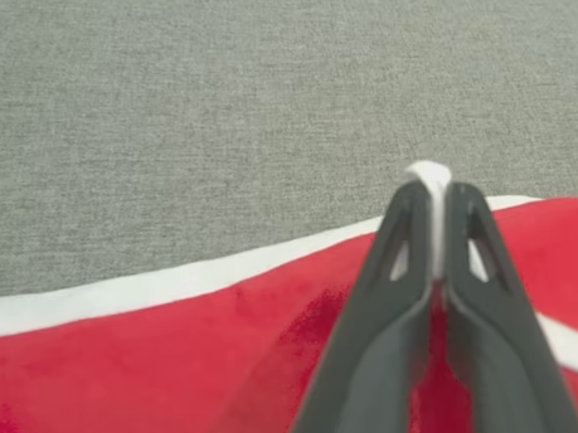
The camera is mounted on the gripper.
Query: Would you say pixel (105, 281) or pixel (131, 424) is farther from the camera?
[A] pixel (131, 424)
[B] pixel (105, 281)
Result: [B] pixel (105, 281)
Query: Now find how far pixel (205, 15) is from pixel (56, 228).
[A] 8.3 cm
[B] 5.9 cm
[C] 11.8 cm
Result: [C] 11.8 cm
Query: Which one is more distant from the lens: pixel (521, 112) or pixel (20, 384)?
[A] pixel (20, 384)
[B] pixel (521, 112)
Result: [B] pixel (521, 112)
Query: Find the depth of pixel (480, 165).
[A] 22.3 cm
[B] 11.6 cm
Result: [A] 22.3 cm
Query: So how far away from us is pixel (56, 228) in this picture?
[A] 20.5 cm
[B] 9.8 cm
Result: [A] 20.5 cm
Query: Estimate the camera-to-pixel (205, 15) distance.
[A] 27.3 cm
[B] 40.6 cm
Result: [A] 27.3 cm
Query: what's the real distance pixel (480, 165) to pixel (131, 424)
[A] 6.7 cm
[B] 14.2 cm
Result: [B] 14.2 cm
